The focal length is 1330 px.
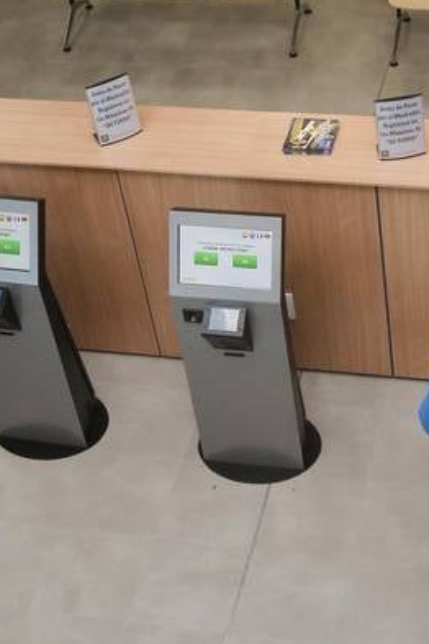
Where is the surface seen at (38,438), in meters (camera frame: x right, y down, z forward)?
(-0.80, 0.53, 6.14)

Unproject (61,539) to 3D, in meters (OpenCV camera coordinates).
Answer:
(-0.65, 0.92, 5.74)

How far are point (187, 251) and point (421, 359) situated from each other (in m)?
1.32

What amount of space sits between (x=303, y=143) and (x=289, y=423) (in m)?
1.21

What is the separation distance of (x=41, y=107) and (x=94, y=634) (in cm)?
239

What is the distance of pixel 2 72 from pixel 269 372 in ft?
11.6

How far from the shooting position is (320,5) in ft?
27.2

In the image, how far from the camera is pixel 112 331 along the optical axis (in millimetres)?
6483

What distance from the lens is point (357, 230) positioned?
18.8ft

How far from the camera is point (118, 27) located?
27.8 ft

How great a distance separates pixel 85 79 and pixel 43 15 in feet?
2.85

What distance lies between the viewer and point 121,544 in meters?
5.67

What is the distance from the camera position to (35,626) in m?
5.44

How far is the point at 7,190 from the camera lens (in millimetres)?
6133

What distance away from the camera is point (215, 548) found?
559 centimetres

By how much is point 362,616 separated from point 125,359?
1892 millimetres

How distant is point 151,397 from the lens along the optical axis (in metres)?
6.29

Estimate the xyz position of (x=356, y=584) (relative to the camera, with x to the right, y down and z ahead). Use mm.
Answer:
(571, 1055, 5355)
